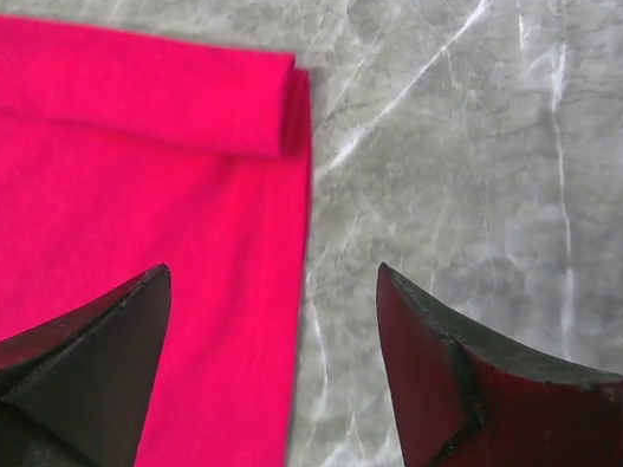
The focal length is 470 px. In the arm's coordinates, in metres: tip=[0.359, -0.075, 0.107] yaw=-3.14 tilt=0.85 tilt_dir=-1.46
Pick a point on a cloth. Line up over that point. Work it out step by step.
Cloth: at (77, 156)
Where the gripper would land: (299, 250)
Error right in the picture ≈ -0.121 m
Error up in the picture ≈ 0.049 m
Picture right, in the arm's axes = (cos(yaw), sin(yaw)) = (cos(-3.14), sin(-3.14)) = (-1.000, -0.002)
Picture up, in the arm's axes = (-sin(yaw), cos(yaw)) = (0.002, -1.000)
Move = error right * picture right + error up * picture up = -0.121 * (-1.000, -0.002) + 0.049 * (0.002, -1.000) = (0.121, -0.049) m
Goal = tip + move = (0.359, -0.075) + (0.121, -0.049) = (0.480, -0.124) m
Distance to move = sqrt(0.121^2 + (-0.049)^2) = 0.131 m
Lined up to begin with (within 0.02 m)? 0.131 >= 0.02, so no
